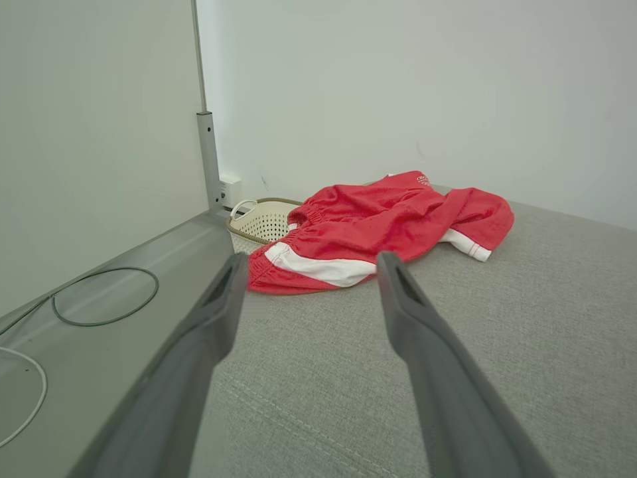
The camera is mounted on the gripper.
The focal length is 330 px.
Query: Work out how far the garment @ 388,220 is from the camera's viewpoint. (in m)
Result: 0.327 m.
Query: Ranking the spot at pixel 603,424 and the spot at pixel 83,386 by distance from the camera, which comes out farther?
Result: The spot at pixel 83,386.
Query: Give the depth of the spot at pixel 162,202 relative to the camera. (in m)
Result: 0.835 m.
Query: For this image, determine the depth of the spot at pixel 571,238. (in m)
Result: 0.370 m.
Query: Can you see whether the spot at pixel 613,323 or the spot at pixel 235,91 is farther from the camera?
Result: The spot at pixel 235,91.
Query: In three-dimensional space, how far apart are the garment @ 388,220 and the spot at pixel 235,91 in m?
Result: 0.735 m.
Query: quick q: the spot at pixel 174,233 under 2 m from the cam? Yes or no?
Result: Yes.
